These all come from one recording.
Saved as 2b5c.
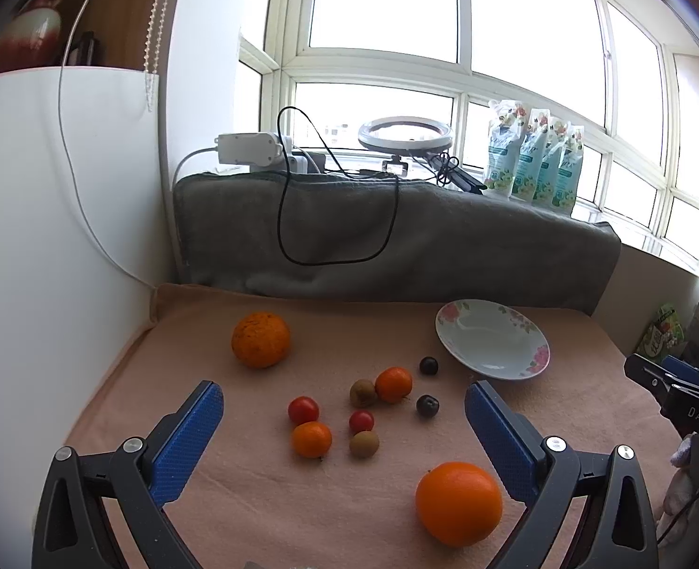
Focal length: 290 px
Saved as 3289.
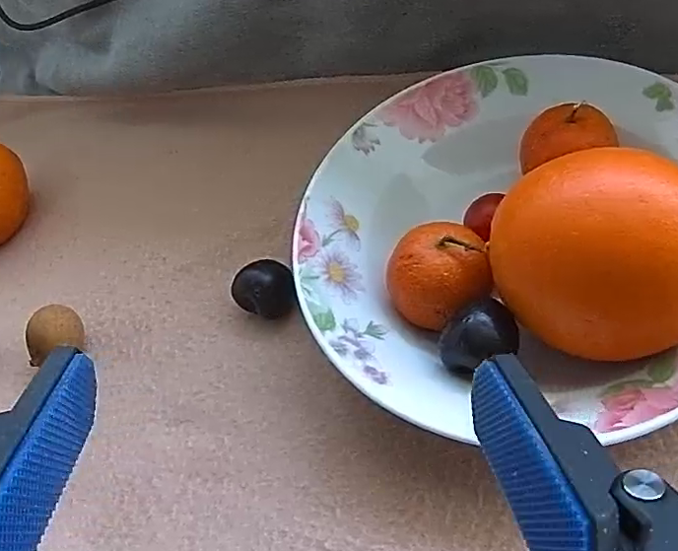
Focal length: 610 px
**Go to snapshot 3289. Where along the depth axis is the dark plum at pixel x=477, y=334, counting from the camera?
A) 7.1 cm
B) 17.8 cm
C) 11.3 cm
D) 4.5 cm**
B)

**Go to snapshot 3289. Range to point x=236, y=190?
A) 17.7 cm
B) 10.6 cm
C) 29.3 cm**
C)

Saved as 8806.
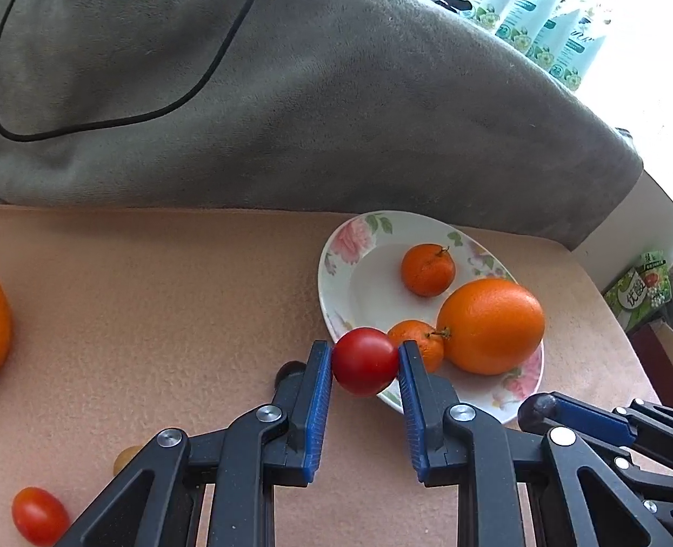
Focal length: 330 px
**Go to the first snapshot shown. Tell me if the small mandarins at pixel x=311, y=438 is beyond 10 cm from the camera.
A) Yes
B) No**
A)

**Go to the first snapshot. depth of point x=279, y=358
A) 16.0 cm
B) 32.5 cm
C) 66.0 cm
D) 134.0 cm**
B)

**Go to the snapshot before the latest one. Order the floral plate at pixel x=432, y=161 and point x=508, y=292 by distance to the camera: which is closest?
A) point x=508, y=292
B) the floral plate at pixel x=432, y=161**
A)

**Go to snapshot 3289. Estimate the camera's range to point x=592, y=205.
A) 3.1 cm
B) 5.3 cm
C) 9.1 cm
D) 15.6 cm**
D)

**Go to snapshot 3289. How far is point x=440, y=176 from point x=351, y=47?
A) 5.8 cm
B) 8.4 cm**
B)

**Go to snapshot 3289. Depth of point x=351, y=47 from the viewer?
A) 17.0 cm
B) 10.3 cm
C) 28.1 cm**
C)

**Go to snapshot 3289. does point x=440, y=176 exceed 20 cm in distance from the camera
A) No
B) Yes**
B)

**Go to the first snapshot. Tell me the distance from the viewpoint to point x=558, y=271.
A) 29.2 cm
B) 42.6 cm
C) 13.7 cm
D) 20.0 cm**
B)

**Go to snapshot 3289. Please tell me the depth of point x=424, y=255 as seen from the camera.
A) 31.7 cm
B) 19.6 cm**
B)

